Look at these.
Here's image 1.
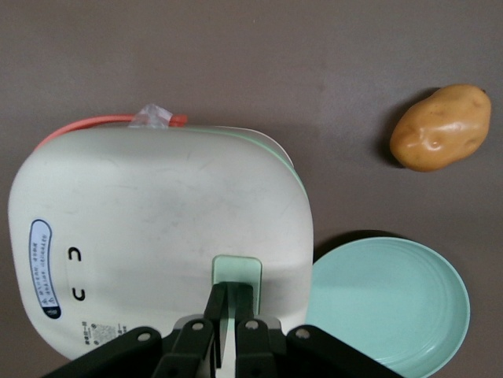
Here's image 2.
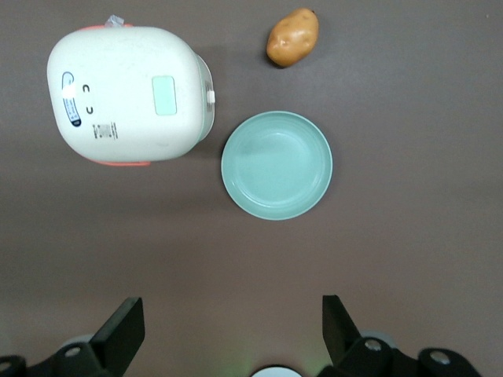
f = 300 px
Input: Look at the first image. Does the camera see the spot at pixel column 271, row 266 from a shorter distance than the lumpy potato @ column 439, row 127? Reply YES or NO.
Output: YES.
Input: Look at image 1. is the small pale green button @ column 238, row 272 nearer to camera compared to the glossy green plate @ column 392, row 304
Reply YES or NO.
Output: YES.
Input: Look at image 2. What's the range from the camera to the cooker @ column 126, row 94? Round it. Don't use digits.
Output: Thirty-six centimetres.
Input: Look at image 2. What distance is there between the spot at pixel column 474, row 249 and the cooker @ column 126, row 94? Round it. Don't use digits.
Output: Sixty-seven centimetres.
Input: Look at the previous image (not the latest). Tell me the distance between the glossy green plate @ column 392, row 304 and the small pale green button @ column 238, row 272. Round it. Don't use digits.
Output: Twenty-seven centimetres.
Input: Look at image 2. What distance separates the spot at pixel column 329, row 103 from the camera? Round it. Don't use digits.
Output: Fifty-three centimetres.
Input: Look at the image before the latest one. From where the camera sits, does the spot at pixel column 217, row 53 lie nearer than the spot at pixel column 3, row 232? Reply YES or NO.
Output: YES.
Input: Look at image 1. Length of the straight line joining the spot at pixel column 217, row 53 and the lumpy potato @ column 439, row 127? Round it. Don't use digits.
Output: Twenty-three centimetres.
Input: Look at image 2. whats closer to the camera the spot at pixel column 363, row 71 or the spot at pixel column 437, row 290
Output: The spot at pixel column 363, row 71.
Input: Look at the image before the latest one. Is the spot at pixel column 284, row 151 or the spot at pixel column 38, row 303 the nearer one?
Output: The spot at pixel column 38, row 303.
